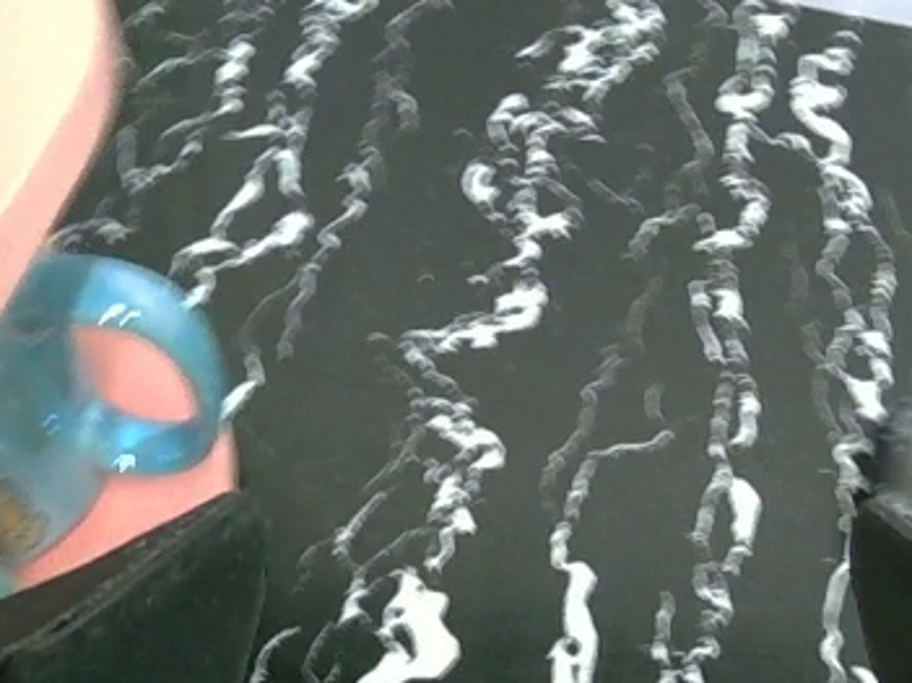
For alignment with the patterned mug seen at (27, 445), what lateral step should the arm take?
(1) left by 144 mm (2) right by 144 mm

1

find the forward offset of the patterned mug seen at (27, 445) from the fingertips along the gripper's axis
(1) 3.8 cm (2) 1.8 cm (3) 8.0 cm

3

